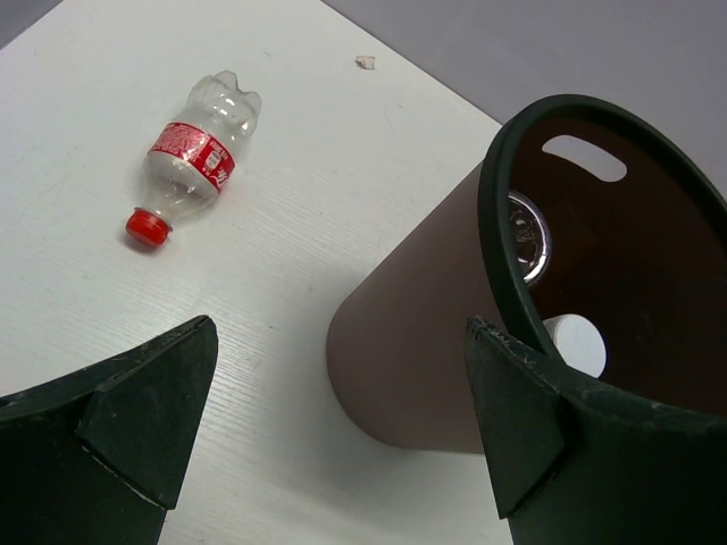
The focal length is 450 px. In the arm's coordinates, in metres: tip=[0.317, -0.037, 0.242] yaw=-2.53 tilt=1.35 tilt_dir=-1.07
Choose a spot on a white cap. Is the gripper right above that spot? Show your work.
White cap: at (574, 334)
Spot straight below the gripper: (217, 414)
Gap right in the image ≈ 0.112 m
Gap up in the image ≈ 0.012 m
Image right, in the arm's axes = (cos(yaw), sin(yaw)) = (cos(-2.53), sin(-2.53)) = (-0.819, -0.574)
Image up, in the arm's axes = (-sin(yaw), cos(yaw)) = (0.574, -0.819)
Move = gap right * image right + gap up * image up = 0.112 * (-0.819, -0.574) + 0.012 * (0.574, -0.819) = (-0.085, -0.074) m
Goal = tip + move = (0.317, -0.037) + (-0.085, -0.074) = (0.232, -0.111) m
Length of the move = sqrt((-0.085)^2 + (-0.074)^2) = 0.113 m
Lined up (within 0.02 m)? 0.113 >= 0.02, so no
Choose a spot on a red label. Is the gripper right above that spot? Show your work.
Red label: at (183, 141)
Spot straight below the gripper: (217, 414)
Gap right in the image ≈ -0.061 m
Gap up in the image ≈ 0.193 m
Image right, in the arm's axes = (cos(yaw), sin(yaw)) = (cos(-2.53), sin(-2.53)) = (-0.819, -0.574)
Image up, in the arm's axes = (-sin(yaw), cos(yaw)) = (0.574, -0.819)
Move = gap right * image right + gap up * image up = -0.061 * (-0.819, -0.574) + 0.193 * (0.574, -0.819) = (0.161, -0.123) m
Goal = tip + move = (0.317, -0.037) + (0.161, -0.123) = (0.478, -0.160) m
Length of the move = sqrt(0.161^2 + (-0.123)^2) = 0.203 m
Lined up (within 0.02 m)? 0.203 >= 0.02, so no
